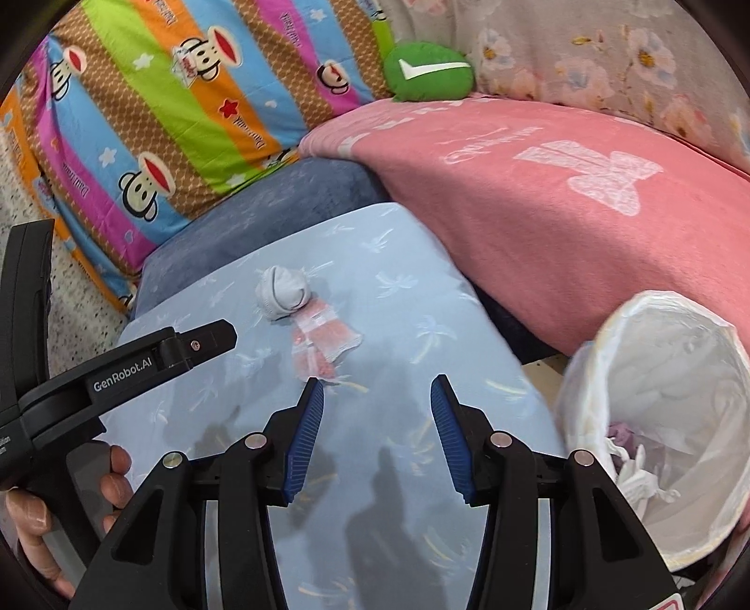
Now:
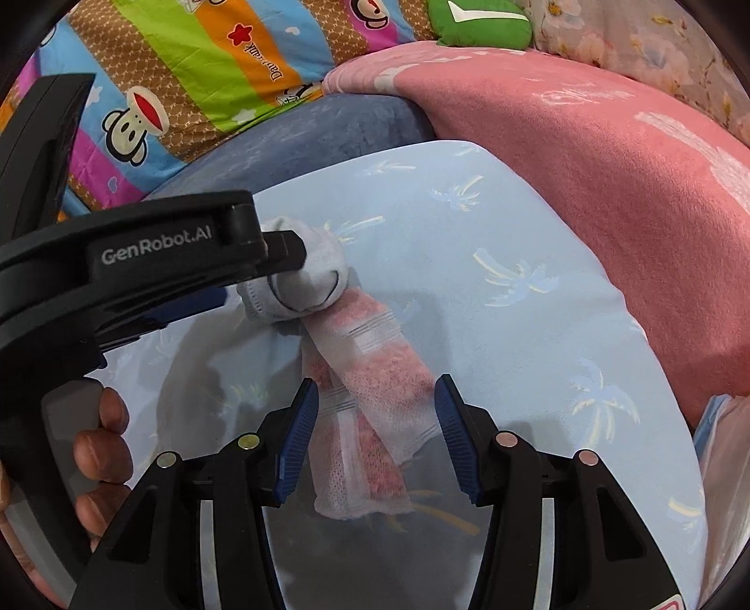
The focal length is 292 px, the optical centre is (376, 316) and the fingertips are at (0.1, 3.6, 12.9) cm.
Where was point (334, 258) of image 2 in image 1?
[301, 283]
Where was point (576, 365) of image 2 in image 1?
[420, 318]
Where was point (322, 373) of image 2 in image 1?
[300, 336]
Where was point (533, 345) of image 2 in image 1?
[397, 311]
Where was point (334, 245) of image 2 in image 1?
[301, 277]
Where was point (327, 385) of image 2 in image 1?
[303, 341]
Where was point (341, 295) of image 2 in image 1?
[308, 300]
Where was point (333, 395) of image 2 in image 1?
[305, 342]
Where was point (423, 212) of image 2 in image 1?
[354, 256]
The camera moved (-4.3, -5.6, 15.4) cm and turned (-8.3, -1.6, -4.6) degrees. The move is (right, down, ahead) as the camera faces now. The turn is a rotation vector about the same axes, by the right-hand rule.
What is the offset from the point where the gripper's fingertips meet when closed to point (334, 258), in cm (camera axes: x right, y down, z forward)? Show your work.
Same point in image 1: (301, 283)
Lens distortion: too large to triangulate
Depth by eye ~ 13.2 cm
Right of the camera = (x - centre x) * depth / focal length = (334 - 376) * 13.2 / 292 = -1.9 cm
Down from the camera = (y - centre y) * depth / focal length = (258 - 316) * 13.2 / 292 = -2.6 cm
From the fingertips = (right, down, depth) - fingertips = (-1.9, -2.6, 13.2) - (0.1, 3.6, 12.9) = (-2.0, -6.2, 0.3) cm
Between the fingers? no
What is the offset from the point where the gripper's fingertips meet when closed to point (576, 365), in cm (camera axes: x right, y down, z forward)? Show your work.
Same point in image 1: (420, 318)
Lens distortion: too large to triangulate
Depth by eye ~ 10.9 cm
Right of the camera ~ 9.1 cm
Down from the camera ~ 2.3 cm
From the fingertips = (right, down, depth) - fingertips = (9.1, 2.3, 10.9) - (0.1, 3.6, 12.9) = (9.0, -1.3, -2.0) cm
Between the fingers? no
